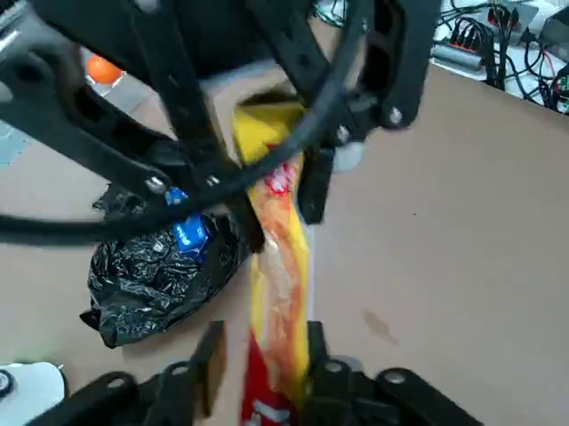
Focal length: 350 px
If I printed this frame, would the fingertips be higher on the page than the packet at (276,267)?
No.

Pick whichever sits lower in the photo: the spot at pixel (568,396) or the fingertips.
In the photo, the spot at pixel (568,396) appears lower than the fingertips.

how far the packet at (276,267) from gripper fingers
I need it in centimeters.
5.8 cm in a straight line.

